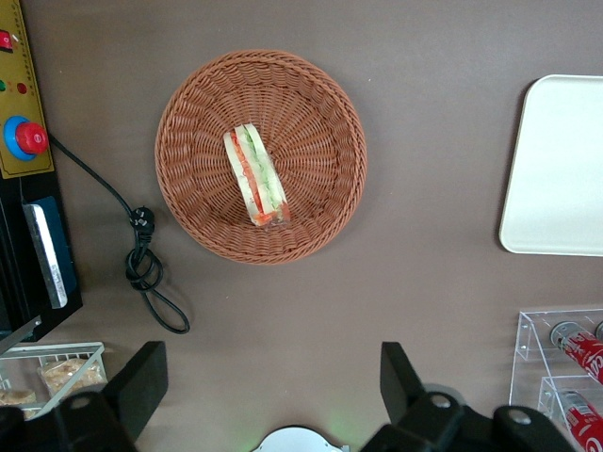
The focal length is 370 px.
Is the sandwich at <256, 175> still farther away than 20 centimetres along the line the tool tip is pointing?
yep
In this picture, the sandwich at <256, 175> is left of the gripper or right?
left
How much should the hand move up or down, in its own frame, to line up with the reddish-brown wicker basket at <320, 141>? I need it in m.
up 0.119 metres
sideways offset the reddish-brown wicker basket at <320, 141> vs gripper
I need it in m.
right 0.039 metres
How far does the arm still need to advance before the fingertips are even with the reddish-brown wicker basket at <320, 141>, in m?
approx. 0.394 metres
